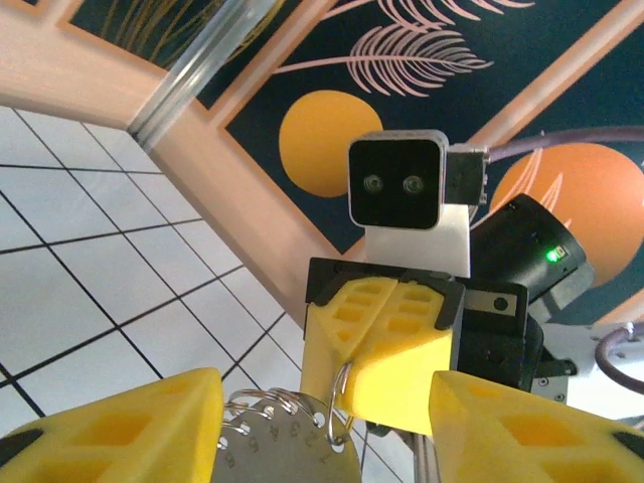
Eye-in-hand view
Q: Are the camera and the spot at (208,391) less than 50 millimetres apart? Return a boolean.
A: false
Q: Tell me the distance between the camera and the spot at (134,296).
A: about 399 millimetres
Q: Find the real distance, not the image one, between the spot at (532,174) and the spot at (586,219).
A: about 107 millimetres
